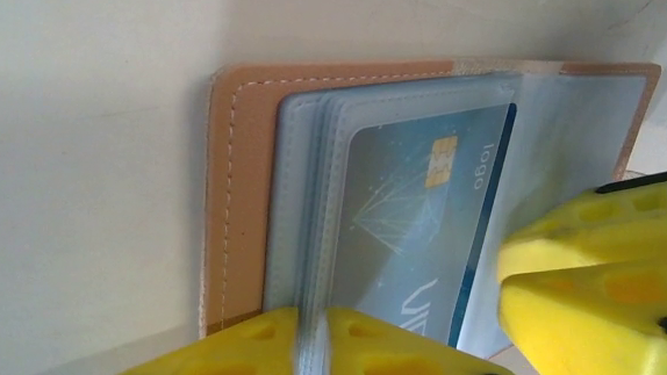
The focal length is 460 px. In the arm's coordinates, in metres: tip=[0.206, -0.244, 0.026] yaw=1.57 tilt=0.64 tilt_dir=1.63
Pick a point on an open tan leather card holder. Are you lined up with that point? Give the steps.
Open tan leather card holder: pixel (236, 196)
Where the gripper would land if it went straight down: (311, 330)
Gap right in the picture ≈ -0.013 m
Gap up in the picture ≈ 0.034 m
Picture right, in the arm's axes = (cos(yaw), sin(yaw)) = (cos(1.57), sin(1.57)) = (0.001, 1.000)
Picture up, in the arm's axes = (-sin(yaw), cos(yaw)) = (-1.000, 0.001)
Move = gap right · picture right + gap up · picture up = -0.013 · (0.001, 1.000) + 0.034 · (-1.000, 0.001) = (-0.034, -0.013) m
Goal = tip + move = (0.206, -0.244) + (-0.034, -0.013) = (0.172, -0.257) m
Length of the move = √((-0.034)² + (-0.013)²) = 0.036 m
Lined up (within 0.02 m)? 0.036 ≥ 0.02, so no
